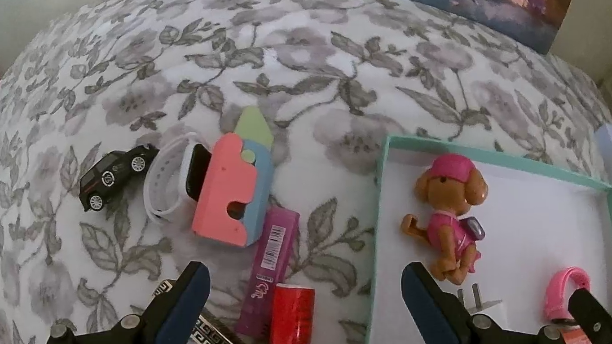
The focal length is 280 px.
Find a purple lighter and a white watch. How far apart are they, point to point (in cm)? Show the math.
Purple lighter: at (281, 222), depth ≈ 16.4 cm
White watch: at (166, 197), depth ≈ 18.1 cm
Offset across the image ≈ 8.6 cm
Depth offset = 18.1 − 16.4 = 1.7 cm
Distance = √(offset across the image² + depth offset²) = √(8.6² + 1.7²) = 8.8 cm
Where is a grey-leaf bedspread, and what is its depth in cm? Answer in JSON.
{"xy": [341, 70], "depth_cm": 22.4}
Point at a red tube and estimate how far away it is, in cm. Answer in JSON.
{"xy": [293, 303], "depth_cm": 13.4}
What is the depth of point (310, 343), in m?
0.14
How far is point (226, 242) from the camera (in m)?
0.15
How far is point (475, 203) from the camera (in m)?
0.14
